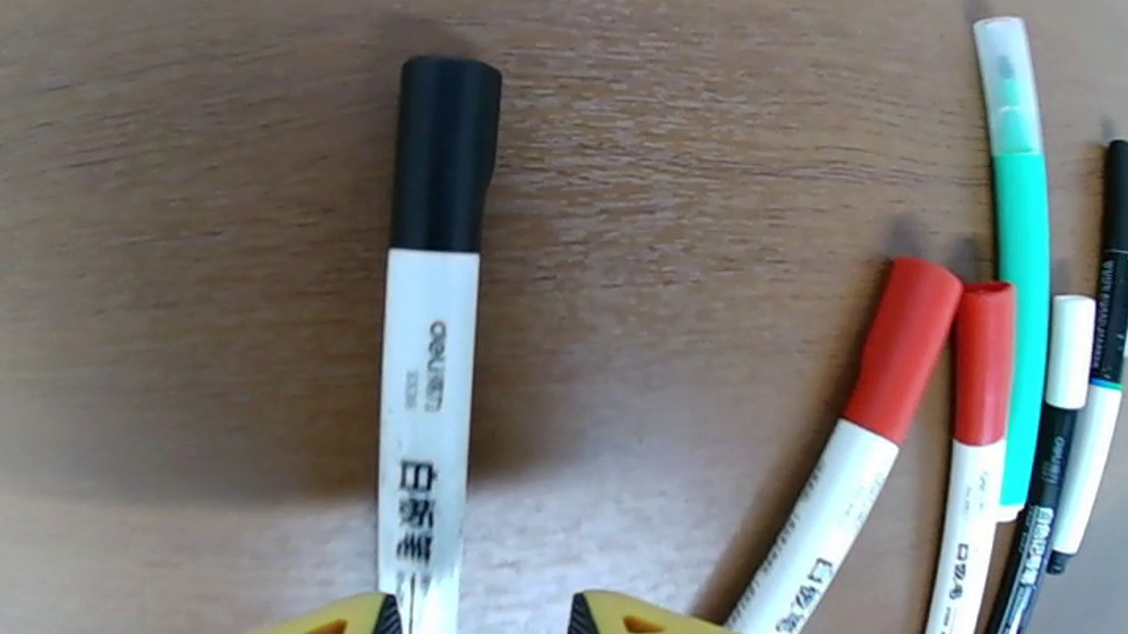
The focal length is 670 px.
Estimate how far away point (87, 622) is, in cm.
11.3
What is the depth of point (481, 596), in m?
0.122
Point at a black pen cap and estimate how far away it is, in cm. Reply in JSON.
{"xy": [451, 95], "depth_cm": 10.1}
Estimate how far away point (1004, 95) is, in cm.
12.2
